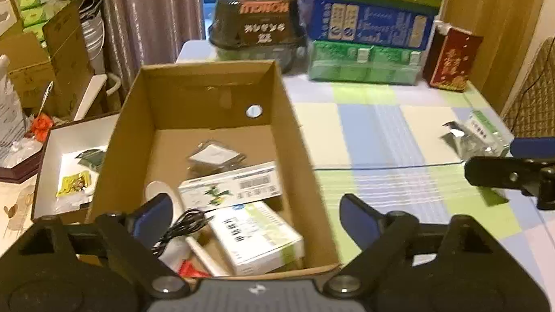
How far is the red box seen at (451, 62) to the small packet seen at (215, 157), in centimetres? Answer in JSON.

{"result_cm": 57.6}

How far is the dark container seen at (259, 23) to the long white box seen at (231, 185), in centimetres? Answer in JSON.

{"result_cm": 34.3}

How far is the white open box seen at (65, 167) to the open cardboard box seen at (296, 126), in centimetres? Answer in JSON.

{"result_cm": 76.8}

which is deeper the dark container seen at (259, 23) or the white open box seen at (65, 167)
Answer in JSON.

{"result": "white open box"}

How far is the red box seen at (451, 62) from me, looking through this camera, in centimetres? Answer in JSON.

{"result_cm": 59.1}

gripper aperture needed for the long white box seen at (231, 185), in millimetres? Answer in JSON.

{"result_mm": 44}

